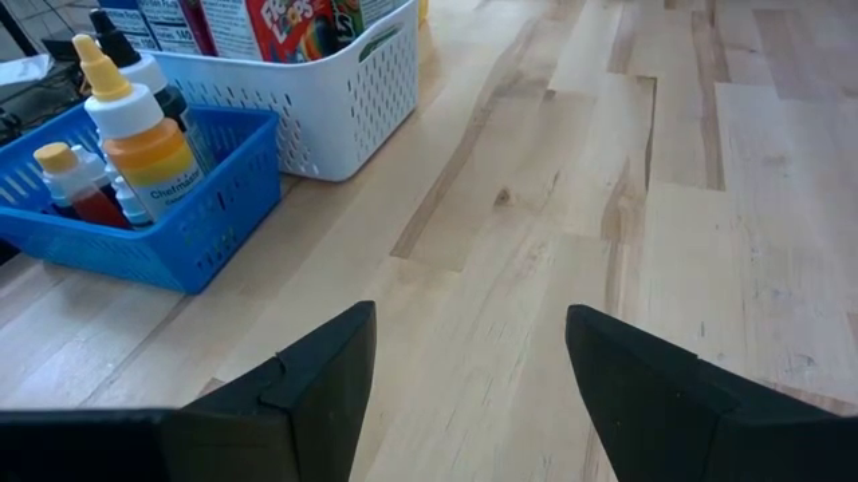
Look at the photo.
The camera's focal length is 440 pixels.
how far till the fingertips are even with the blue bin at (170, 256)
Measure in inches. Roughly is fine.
4 in

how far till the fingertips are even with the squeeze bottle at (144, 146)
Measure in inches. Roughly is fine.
4 in

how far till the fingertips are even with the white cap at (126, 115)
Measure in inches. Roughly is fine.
4 in

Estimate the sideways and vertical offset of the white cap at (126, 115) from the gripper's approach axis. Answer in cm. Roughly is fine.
15 cm left; 4 cm up

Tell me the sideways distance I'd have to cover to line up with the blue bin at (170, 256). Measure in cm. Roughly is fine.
14 cm left

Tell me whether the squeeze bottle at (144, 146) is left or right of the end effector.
left

